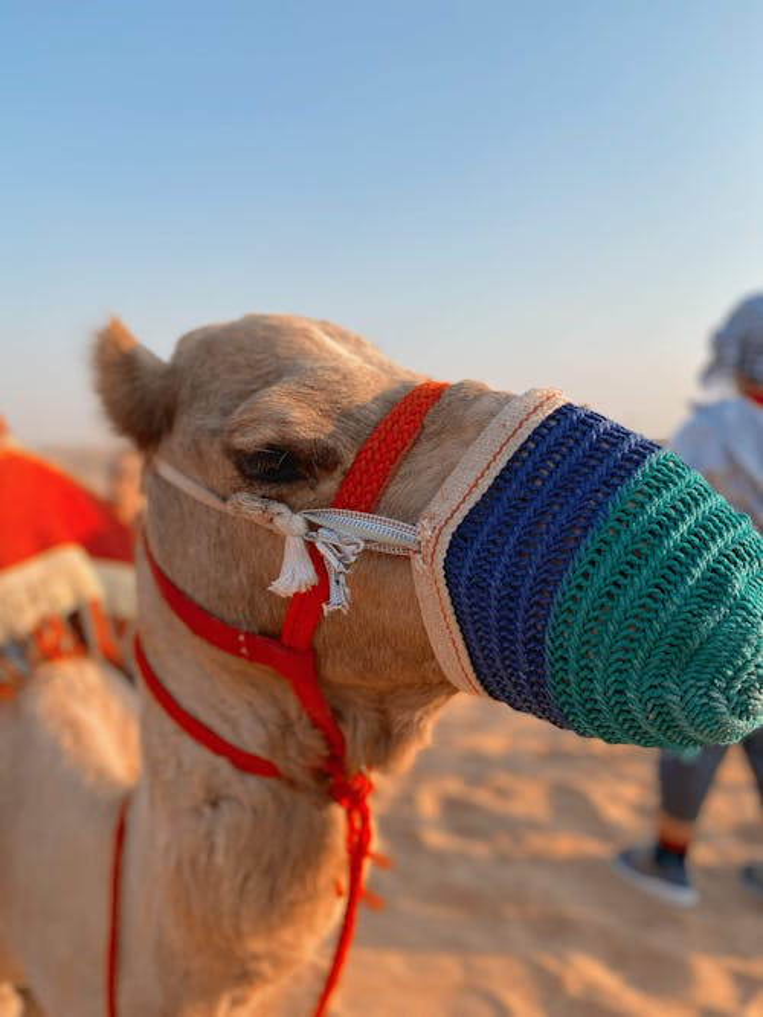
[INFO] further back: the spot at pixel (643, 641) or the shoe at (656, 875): the shoe at (656, 875)
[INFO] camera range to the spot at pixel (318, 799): 1485 mm
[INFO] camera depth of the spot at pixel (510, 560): 1188 mm
